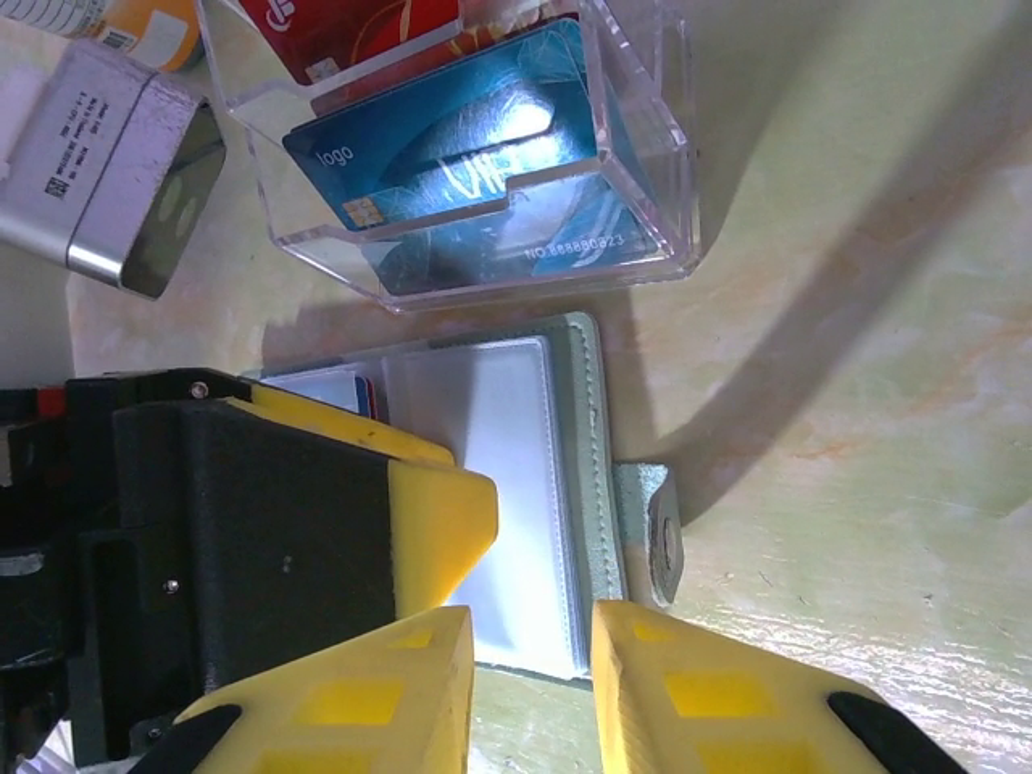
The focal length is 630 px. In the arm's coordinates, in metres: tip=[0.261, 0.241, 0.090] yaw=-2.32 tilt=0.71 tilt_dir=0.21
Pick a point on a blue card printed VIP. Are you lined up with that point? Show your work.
Blue card printed VIP: at (453, 141)
Where the gripper would land if it went straight down: (710, 519)
Gap right in the image ≈ -0.043 m
Gap up in the image ≈ 0.091 m
Image right, in the arm's axes = (cos(yaw), sin(yaw)) = (cos(-2.32), sin(-2.32)) = (-0.681, -0.732)
Image up, in the arm's axes = (-sin(yaw), cos(yaw)) = (0.732, -0.681)
Move = gap right · image right + gap up · image up = -0.043 · (-0.681, -0.732) + 0.091 · (0.732, -0.681) = (0.096, -0.030) m
New position = tip + move = (0.261, 0.241) + (0.096, -0.030) = (0.357, 0.211) m
Distance to move = √(0.096² + (-0.030)²) = 0.101 m
Lined up (within 0.02 m)? 0.101 ≥ 0.02, so no
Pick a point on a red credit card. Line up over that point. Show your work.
Red credit card: at (320, 39)
Where the gripper would land if it went straight down: (710, 519)
Gap right in the image ≈ -0.076 m
Gap up in the image ≈ 0.120 m
Image right, in the arm's axes = (cos(yaw), sin(yaw)) = (cos(-2.32), sin(-2.32)) = (-0.681, -0.732)
Image up, in the arm's axes = (-sin(yaw), cos(yaw)) = (0.732, -0.681)
Move = gap right · image right + gap up · image up = -0.076 · (-0.681, -0.732) + 0.120 · (0.732, -0.681) = (0.140, -0.026) m
New position = tip + move = (0.261, 0.241) + (0.140, -0.026) = (0.401, 0.215) m
Distance to move = √(0.140² + (-0.026)²) = 0.142 m
Lined up to begin with (within 0.02 m)? 0.142 ≥ 0.02, so no
